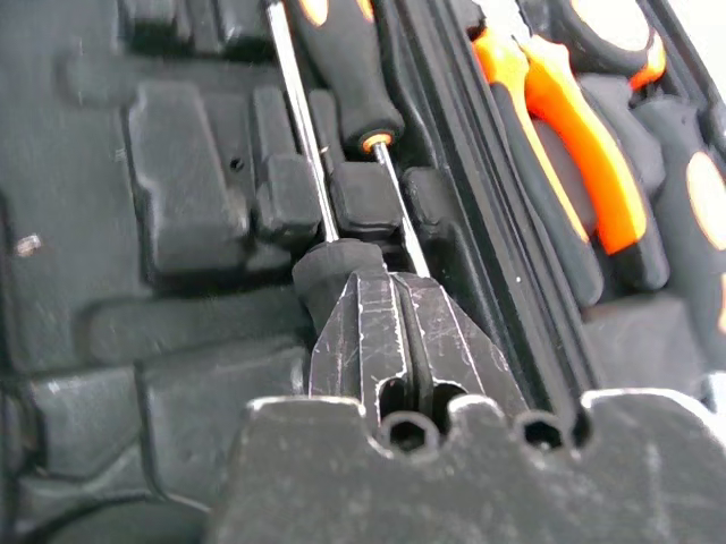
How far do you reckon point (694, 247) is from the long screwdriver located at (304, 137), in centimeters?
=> 14.5 centimeters
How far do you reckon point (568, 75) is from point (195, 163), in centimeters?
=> 14.1 centimeters
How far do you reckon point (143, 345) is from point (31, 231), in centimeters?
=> 3.9 centimeters
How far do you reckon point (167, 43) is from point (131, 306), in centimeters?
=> 7.9 centimeters
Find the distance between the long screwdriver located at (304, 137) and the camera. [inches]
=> 5.0 inches
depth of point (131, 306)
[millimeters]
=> 108 millimeters
